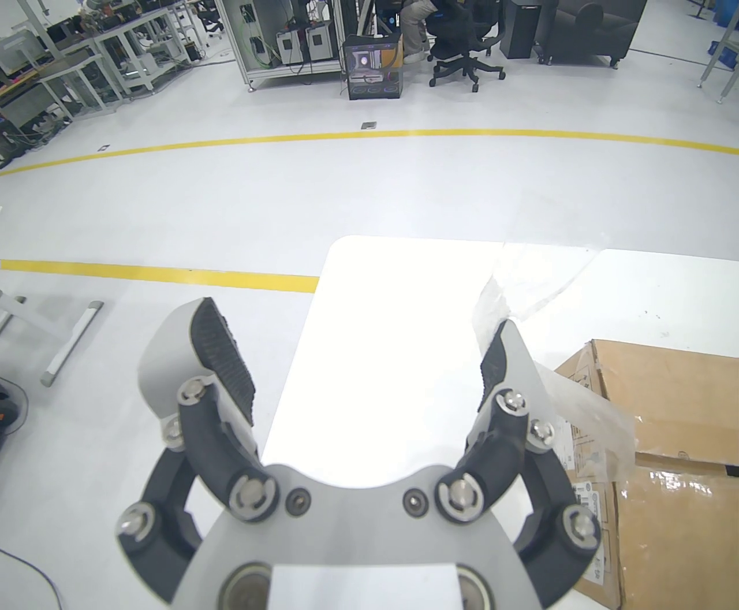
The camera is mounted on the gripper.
**What is the depth value of the point at [166, 257]? (Unit: m) Return JSON.**
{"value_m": 1.6}

**Where along the depth axis is the point at [574, 82], counting from the camera? (Unit: m) Return JSON.**
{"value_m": 2.2}

**How far off is the point at [445, 403] from whoever took this picture? (Unit: m) Return JSON.**
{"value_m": 0.4}

**Which is more close to camera, the point at [258, 47] or the point at [335, 280]? Return JSON.**
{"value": "point at [335, 280]"}

